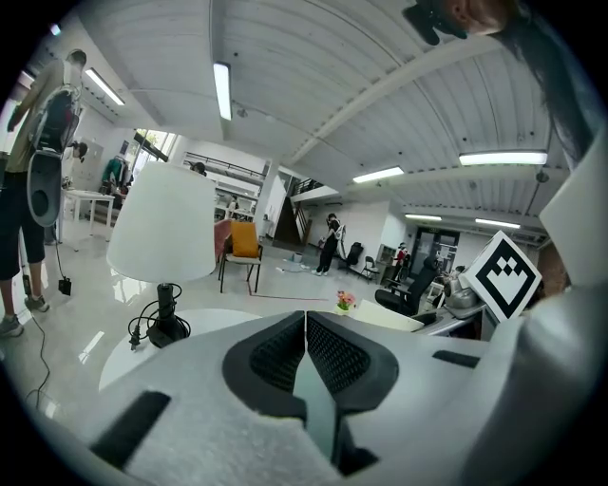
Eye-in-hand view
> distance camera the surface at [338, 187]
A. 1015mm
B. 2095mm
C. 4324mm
C
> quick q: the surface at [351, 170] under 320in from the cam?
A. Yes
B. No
A
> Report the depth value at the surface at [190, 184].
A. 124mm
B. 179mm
B
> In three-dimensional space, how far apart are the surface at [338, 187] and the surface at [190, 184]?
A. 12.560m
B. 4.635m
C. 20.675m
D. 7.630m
B
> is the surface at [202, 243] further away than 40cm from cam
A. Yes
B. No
B
